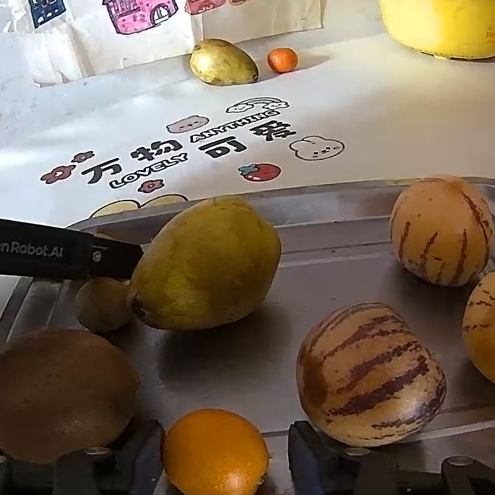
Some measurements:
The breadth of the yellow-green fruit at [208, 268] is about 6 centimetres.
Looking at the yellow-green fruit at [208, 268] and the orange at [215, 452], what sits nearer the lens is the orange.
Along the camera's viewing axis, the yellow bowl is 41 centimetres out.
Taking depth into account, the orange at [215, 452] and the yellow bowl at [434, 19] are 52 centimetres apart.
